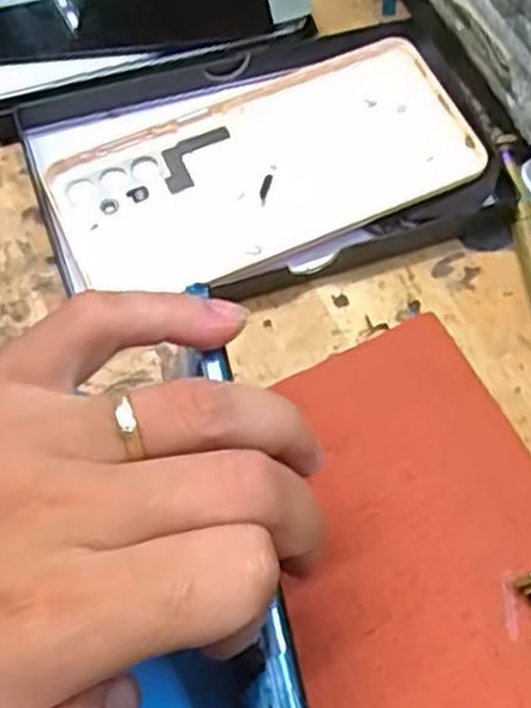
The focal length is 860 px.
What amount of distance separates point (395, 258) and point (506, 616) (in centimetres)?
13.8

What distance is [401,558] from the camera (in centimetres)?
28.3

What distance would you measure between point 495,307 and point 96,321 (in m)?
0.176

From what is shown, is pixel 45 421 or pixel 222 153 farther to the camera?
pixel 222 153

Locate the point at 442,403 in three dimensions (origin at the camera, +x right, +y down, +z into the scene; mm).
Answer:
(64, 18, 308)

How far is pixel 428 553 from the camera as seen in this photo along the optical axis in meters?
0.284

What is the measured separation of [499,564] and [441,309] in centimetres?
10.0

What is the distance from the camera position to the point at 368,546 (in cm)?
28.4

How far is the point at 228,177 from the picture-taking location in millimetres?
339

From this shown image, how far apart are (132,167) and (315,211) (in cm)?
7.5

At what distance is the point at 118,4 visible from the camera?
0.361 m

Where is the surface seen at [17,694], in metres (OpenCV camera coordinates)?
(-0.051, 0.070, 0.176)

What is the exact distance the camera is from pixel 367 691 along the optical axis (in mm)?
264

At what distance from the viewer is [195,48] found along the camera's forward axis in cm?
35.5

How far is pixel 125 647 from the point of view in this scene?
178mm

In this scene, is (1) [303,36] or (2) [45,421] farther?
(1) [303,36]

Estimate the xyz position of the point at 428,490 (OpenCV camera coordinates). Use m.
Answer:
(0.056, 0.047, 0.294)

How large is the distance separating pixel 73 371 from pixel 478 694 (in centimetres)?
16.1

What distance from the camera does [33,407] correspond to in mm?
205
